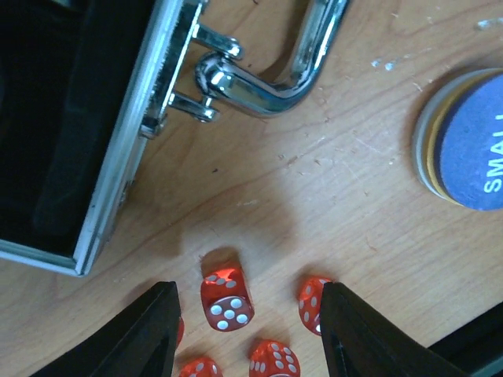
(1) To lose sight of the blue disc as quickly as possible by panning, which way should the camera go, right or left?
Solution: left
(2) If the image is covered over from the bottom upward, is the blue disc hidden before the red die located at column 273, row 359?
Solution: no
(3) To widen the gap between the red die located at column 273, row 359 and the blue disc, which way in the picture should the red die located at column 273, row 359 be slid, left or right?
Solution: left
